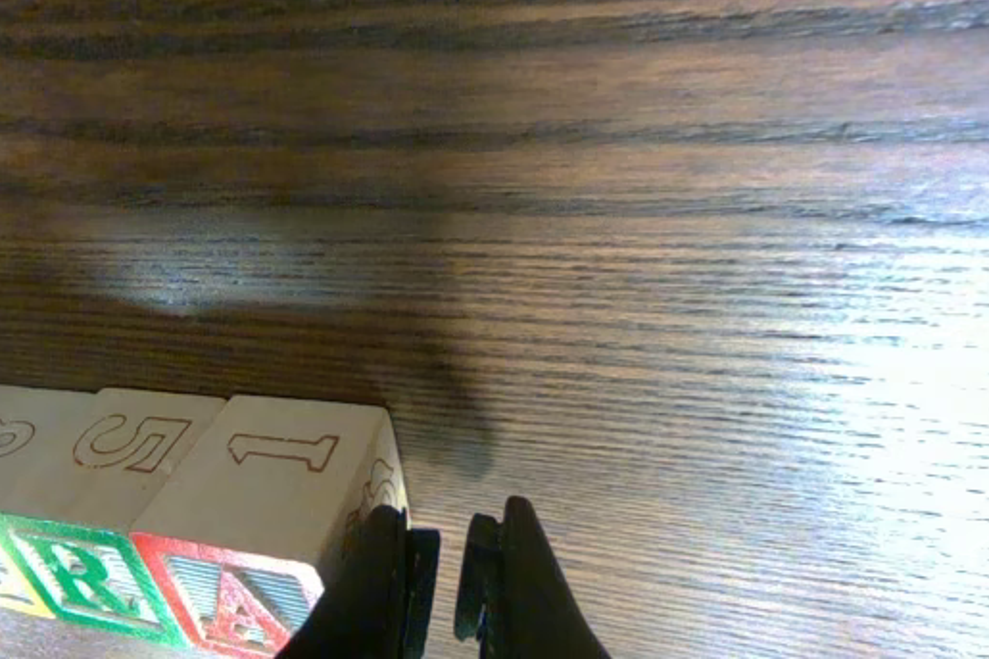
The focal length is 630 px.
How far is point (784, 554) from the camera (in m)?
0.096
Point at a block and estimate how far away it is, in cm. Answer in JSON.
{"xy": [244, 531], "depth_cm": 8.6}
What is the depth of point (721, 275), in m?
0.075
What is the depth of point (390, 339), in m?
0.095
